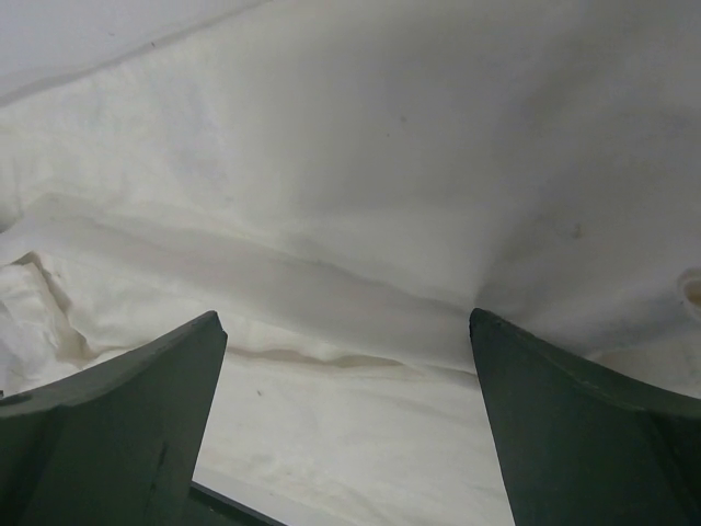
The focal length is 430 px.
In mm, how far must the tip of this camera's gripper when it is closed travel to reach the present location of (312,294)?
44

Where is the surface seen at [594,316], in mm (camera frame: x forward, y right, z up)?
(132, 75, -15)

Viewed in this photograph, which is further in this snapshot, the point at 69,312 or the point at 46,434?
the point at 69,312

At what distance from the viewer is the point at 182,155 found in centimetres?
19.1

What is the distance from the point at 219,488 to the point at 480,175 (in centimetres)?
38.8

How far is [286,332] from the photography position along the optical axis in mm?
217

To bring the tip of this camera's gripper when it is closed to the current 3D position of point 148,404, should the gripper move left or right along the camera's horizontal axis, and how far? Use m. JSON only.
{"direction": "left", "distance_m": 0.043}

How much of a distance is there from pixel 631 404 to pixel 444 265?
0.289 ft

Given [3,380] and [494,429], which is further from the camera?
[3,380]

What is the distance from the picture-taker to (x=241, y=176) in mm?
180

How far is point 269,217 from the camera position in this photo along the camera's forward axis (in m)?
0.183

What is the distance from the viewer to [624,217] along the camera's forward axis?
11.8cm

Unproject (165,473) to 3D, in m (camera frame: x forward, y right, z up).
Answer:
(0.101, -0.044, -0.049)

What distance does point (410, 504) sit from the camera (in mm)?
243

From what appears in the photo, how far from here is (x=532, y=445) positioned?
100 millimetres

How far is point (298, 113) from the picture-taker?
0.499 ft

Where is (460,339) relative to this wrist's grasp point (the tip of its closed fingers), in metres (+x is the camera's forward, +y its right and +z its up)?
(0.011, 0.042, -0.009)

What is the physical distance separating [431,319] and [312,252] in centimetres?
5.6

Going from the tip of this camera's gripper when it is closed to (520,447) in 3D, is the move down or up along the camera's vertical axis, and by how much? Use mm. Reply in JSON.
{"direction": "down", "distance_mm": 27}

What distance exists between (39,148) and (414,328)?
0.788 feet

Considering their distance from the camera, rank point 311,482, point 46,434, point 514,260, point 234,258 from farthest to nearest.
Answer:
point 311,482 → point 234,258 → point 514,260 → point 46,434

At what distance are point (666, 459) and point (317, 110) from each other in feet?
0.437

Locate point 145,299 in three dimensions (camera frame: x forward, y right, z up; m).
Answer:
(0.272, -0.132, -0.020)

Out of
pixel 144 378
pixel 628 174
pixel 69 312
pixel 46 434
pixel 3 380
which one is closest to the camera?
pixel 46 434

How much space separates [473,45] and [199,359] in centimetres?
11.7

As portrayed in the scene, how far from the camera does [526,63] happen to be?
11.2 centimetres

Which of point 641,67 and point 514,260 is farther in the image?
point 514,260
